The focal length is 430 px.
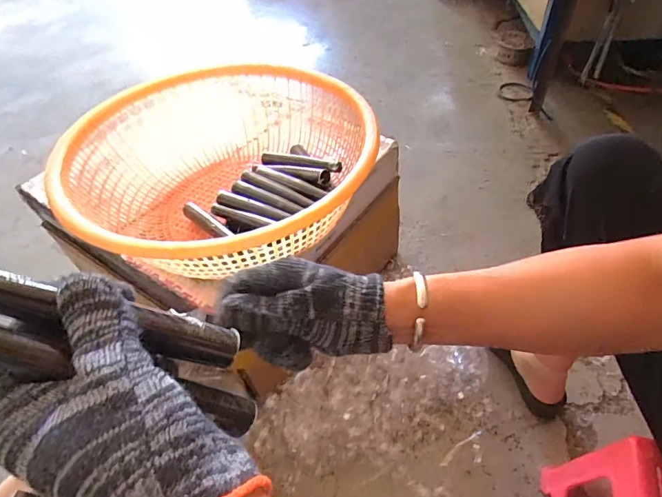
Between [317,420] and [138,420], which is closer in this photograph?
[138,420]

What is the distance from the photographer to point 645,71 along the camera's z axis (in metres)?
1.45

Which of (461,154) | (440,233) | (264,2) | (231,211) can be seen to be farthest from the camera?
(264,2)

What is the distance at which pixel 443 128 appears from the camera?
4.267 ft

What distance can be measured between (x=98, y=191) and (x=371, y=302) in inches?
20.05

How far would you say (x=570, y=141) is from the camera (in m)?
1.23

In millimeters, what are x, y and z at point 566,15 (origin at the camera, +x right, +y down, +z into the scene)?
(684, -667, 1220)

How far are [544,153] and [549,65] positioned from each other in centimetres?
42.2

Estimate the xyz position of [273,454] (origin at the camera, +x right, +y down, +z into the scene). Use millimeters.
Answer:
(-92, 347, 711)

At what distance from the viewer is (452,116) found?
1.34 meters

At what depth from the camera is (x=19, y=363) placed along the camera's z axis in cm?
19.1

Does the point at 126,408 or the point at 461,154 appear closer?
the point at 126,408

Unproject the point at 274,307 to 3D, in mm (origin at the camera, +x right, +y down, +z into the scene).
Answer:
(-36, 40, 294)

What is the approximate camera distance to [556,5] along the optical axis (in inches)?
46.58

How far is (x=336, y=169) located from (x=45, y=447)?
1.711ft

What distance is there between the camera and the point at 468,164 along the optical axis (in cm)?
115.3

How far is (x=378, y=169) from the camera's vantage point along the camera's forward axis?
75.5cm

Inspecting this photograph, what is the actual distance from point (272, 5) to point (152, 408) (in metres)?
2.00

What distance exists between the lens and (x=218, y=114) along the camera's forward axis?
76.4 cm

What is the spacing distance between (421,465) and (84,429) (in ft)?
2.05

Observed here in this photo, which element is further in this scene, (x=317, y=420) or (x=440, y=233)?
(x=440, y=233)

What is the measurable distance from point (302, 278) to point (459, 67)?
142.0 centimetres

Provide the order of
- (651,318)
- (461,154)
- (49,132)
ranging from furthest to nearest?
(49,132)
(461,154)
(651,318)
